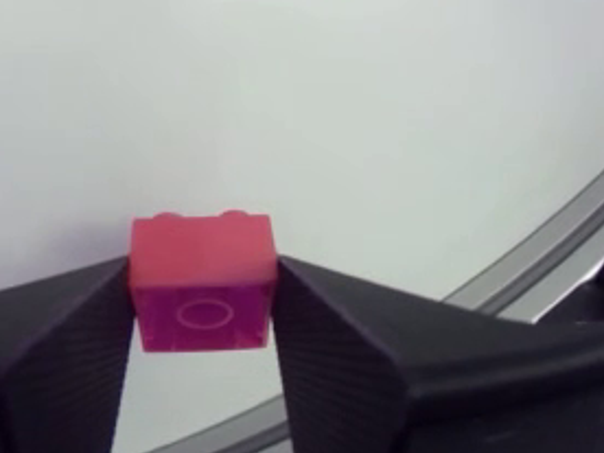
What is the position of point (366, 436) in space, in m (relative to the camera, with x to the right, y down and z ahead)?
(0.009, 0.025, 0.056)

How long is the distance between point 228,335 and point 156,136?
66 millimetres

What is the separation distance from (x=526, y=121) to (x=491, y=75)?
0.096 feet

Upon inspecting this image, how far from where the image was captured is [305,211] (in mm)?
170

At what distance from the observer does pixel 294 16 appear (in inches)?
5.35

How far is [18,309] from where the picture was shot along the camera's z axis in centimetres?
5.9

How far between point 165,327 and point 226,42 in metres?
0.081

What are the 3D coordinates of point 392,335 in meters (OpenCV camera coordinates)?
(0.011, 0.013, 0.058)

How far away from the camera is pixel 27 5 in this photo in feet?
0.363

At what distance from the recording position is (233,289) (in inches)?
3.96

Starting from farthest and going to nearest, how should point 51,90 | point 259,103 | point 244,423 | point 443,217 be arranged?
point 244,423 → point 443,217 → point 259,103 → point 51,90

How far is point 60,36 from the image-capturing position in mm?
118

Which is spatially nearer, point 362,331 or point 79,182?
point 362,331

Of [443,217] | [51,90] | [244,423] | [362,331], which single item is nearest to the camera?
[362,331]

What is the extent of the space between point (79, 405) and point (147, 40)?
101 millimetres

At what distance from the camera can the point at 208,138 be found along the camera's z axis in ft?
0.482

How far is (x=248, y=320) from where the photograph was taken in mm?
108

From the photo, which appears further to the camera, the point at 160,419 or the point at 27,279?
the point at 160,419

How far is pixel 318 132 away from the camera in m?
0.157

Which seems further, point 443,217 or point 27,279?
point 443,217

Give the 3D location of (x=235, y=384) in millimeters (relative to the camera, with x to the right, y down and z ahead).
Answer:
(-26, 68, 205)

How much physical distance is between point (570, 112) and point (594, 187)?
1.78 inches

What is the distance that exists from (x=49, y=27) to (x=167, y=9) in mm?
34
